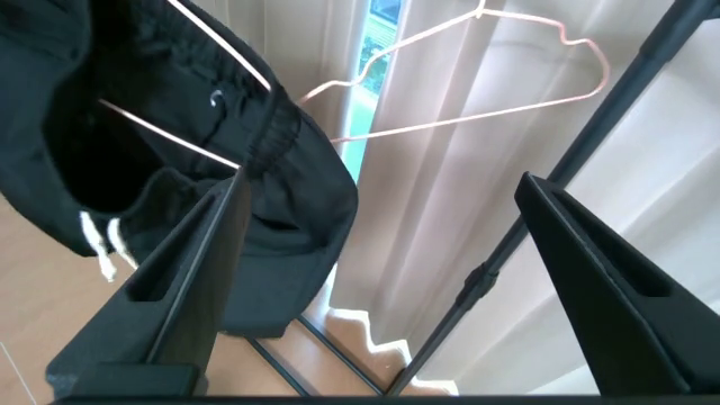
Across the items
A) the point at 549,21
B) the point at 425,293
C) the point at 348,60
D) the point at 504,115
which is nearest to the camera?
the point at 549,21

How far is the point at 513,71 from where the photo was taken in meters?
0.529

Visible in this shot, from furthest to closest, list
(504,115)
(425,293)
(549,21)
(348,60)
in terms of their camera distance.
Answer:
1. (425,293)
2. (348,60)
3. (504,115)
4. (549,21)

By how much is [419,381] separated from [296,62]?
104.6 centimetres

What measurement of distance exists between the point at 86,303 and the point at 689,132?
1584 millimetres

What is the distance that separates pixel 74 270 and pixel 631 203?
63.55 inches

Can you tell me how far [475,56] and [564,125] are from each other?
16.7 centimetres

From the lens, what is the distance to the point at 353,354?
1.236 m

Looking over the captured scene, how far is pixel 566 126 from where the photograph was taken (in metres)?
0.531

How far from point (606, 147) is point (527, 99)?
137 millimetres

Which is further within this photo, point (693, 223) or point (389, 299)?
point (389, 299)

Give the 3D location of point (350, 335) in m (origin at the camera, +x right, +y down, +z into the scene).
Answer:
(-0.024, 0.467, 1.280)

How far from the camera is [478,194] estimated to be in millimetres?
731

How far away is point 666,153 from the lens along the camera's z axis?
1.561ft

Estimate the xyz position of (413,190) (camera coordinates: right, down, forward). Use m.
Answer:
(0.133, -0.030, 0.858)

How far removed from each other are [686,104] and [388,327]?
3.095ft

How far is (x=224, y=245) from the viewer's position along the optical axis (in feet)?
0.394

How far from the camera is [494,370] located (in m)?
0.977

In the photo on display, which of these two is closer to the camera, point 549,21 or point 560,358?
point 549,21

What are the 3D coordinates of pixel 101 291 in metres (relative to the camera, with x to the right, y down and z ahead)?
(-0.880, 0.305, 1.235)

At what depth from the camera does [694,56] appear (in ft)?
1.281

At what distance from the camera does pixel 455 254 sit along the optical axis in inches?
34.98

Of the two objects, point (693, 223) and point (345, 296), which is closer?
point (693, 223)
